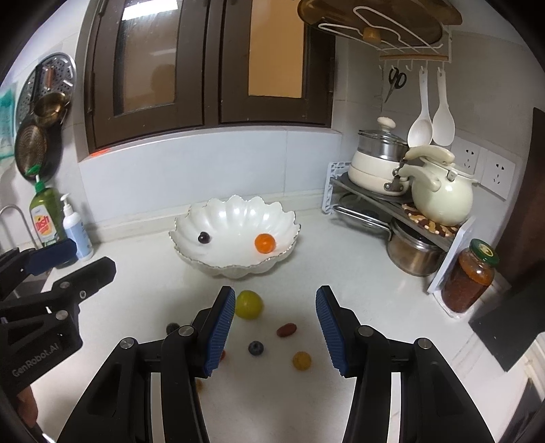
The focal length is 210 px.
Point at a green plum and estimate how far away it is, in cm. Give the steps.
Position in the image: (249, 304)
Edges: (247, 320), (251, 290)
Size in the image = sqrt((251 - 247)**2 + (320 - 290)**2) = 30 px
Actual size ~ 4.8 cm
Depth = focal length * actual size / size in the image = 210 * 4.8 / 30 = 33.6 cm
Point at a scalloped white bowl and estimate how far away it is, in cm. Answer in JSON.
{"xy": [238, 211], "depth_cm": 55.8}
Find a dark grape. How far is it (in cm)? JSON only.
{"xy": [203, 237], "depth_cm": 47.5}
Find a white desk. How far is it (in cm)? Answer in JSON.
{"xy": [341, 273], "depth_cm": 42.9}
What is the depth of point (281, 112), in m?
0.55
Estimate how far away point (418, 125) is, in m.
0.37
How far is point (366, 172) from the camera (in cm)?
46.2
